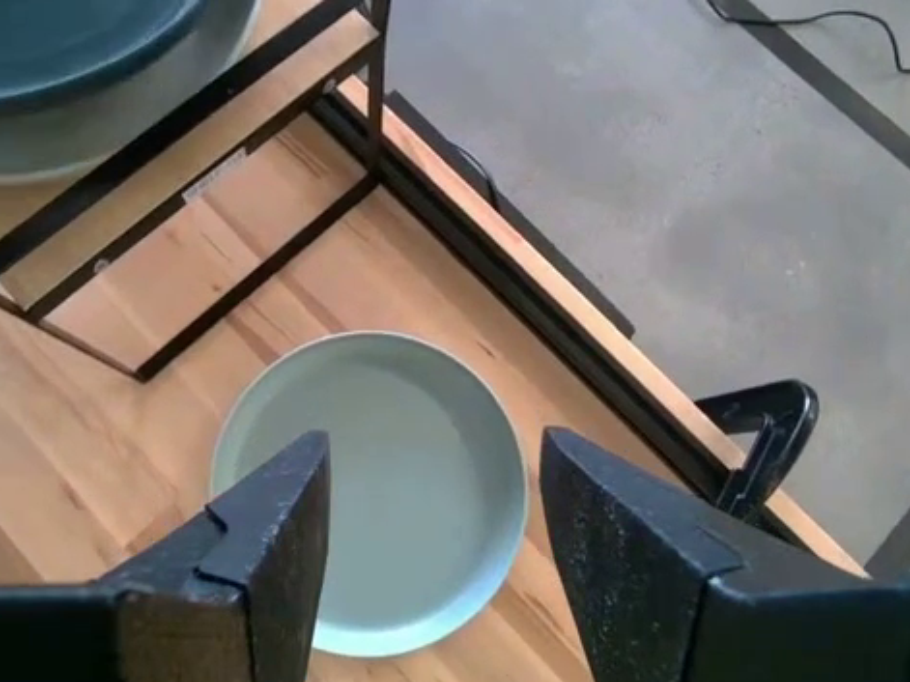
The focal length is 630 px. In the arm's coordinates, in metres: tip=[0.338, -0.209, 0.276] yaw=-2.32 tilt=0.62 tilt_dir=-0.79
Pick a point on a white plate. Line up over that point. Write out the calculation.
White plate: pixel (427, 462)
Spot straight below the gripper: (383, 500)
Offset right in the picture ~ 0.028 m
Offset up in the picture ~ 0.023 m
Picture right, in the arm's axes = (cos(yaw), sin(yaw)) = (cos(-2.32), sin(-2.32)) = (-0.681, -0.732)
Picture up, in the arm's axes = (-sin(yaw), cos(yaw)) = (0.732, -0.681)
Move = offset right * picture right + offset up * picture up = 0.028 * (-0.681, -0.732) + 0.023 * (0.732, -0.681) = (-0.002, -0.036) m
Goal = tip + move = (0.338, -0.209) + (-0.002, -0.036) = (0.336, -0.245) m
Length of the move = sqrt((-0.002)**2 + (-0.036)**2) = 0.036 m
Lined up before the move (within 0.02 m)? 0.036 >= 0.02, so no
